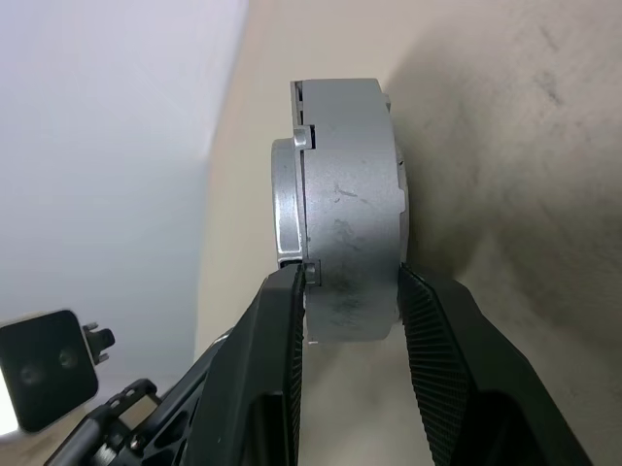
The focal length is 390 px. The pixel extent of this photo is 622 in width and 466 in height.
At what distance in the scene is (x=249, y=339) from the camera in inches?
2.69

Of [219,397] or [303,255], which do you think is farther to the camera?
[303,255]

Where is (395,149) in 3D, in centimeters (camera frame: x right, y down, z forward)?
(2.2, -2.0, 9.5)

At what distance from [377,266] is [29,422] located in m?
0.132

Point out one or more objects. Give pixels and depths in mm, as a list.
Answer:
- motor housing [351, 209]: 92 mm

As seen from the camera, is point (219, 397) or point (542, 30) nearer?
point (219, 397)

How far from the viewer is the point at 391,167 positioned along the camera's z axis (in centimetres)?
9.3

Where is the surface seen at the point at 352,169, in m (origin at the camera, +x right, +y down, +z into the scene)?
(0.011, -0.015, 0.094)

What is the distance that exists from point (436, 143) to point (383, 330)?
6.2 centimetres

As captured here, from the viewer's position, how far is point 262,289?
78mm

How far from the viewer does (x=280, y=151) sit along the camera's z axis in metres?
0.103

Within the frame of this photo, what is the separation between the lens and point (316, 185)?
9.3 cm

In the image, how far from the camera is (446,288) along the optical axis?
3.04 inches

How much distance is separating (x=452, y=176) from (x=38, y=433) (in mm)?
165

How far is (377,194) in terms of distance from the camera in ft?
0.302

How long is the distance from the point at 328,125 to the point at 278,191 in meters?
0.021

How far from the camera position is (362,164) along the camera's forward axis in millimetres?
94

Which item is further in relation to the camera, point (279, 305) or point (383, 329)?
point (383, 329)
